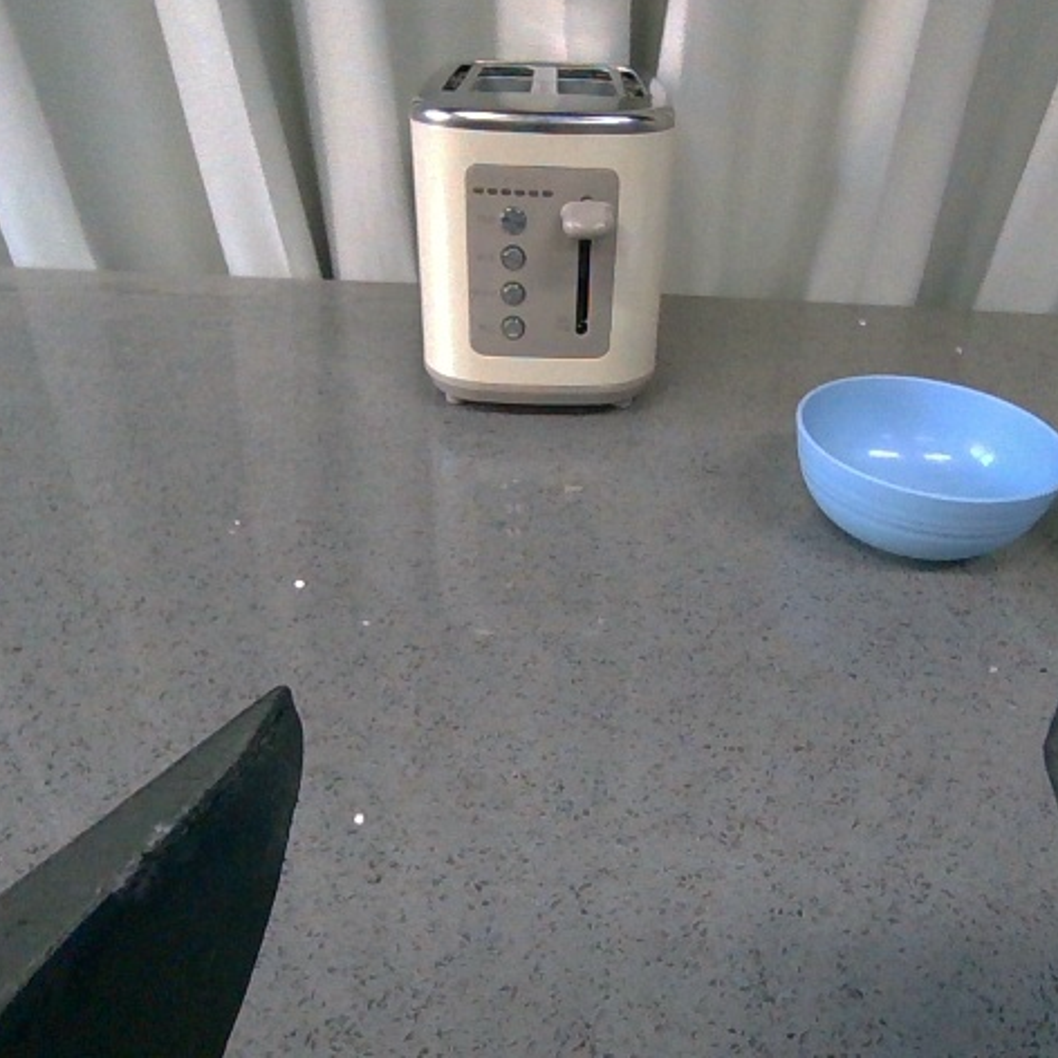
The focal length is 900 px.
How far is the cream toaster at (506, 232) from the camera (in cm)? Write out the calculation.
True size ≈ 14.3 cm
Endpoints: (417, 230), (663, 236)
Size in pixels = √((663 − 417)² + (236 − 230)²) = 246 px
Distance = focal length × true size / size in pixels = 900 × 14.3 / 246 = 52.3 cm
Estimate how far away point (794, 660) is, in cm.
38.3
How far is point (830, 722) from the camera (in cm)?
35.3
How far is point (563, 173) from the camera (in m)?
0.487
